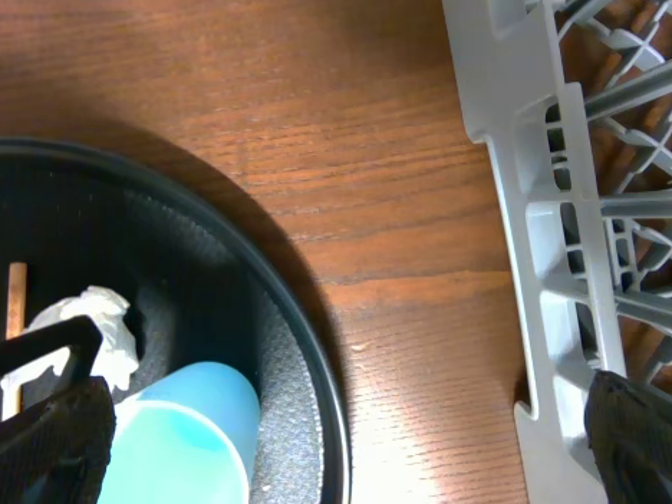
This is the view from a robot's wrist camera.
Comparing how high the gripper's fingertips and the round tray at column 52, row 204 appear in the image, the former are lower.
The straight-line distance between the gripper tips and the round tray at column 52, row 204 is 24cm.
